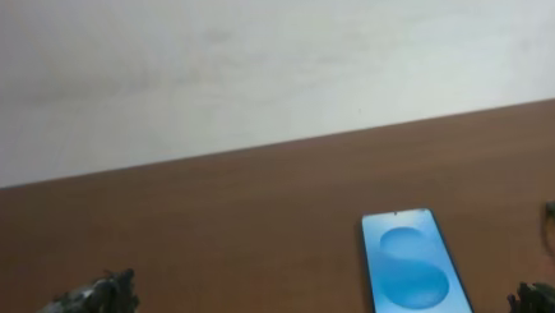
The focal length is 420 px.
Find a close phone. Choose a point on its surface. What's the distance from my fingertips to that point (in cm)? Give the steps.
Where the fingertips would meet: pixel (328, 302), depth ≈ 9.5 cm
Close phone: pixel (424, 312), depth ≈ 32.1 cm
Ahead = object depth - fingertip depth = 32.1 - 9.5 = 22.6 cm
Right of the fingertips ≈ 7.2 cm
Down from the fingertips ≈ 8.8 cm
Straight-line distance = sqrt(ahead^2 + right^2 + down^2) = sqrt(22.6^2 + 7.2^2 + 8.8^2) = 25.3 cm
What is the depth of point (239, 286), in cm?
37.5
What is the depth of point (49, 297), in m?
0.39
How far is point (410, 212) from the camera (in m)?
0.43
